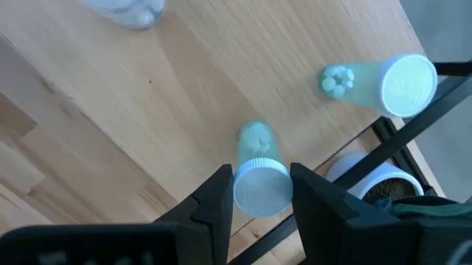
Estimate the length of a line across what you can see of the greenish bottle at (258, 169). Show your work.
Actual span: about 2.0 cm
Endpoints: (237, 169), (287, 169)
Apparent span = 287 - 237 = 50 px
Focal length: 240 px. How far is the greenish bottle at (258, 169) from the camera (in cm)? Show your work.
Distance = focal length * actual span / apparent span = 240 * 2.0 / 50 = 9.6 cm
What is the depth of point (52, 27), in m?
0.129
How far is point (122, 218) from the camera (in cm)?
32.1
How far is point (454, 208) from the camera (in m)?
0.188
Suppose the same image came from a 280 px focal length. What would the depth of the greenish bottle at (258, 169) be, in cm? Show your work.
Distance = focal length * actual span / apparent span = 280 * 2.0 / 50 = 11.2 cm
